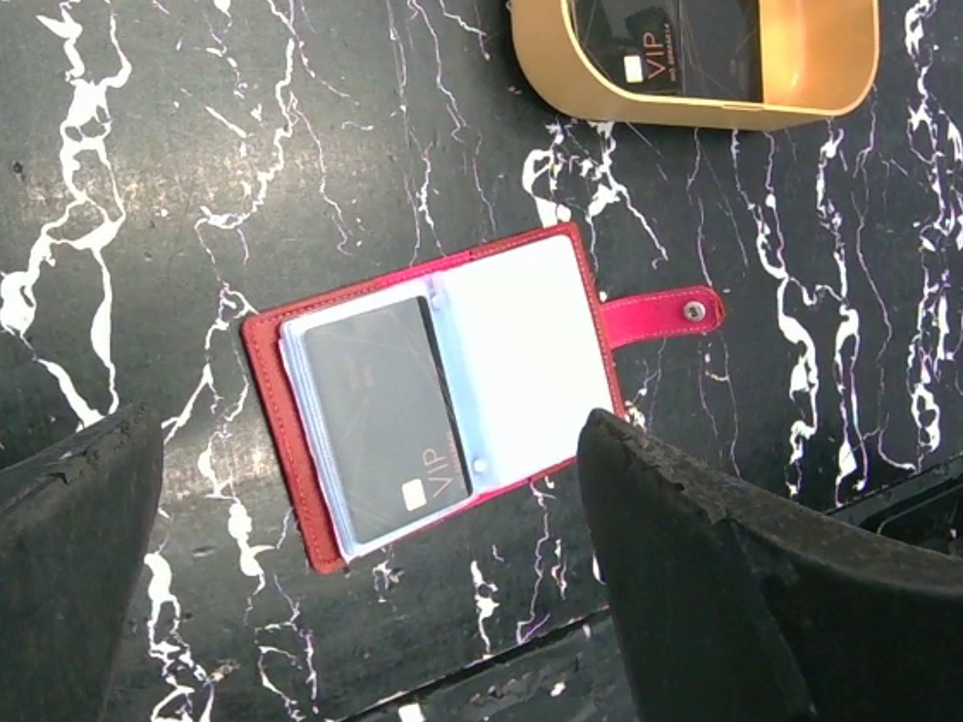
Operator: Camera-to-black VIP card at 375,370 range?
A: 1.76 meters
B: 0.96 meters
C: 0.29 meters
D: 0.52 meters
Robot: C
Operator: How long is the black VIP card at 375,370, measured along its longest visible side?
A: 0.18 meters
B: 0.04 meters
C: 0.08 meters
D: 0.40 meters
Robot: C
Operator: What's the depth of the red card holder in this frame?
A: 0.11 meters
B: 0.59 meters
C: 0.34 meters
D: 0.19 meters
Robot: C
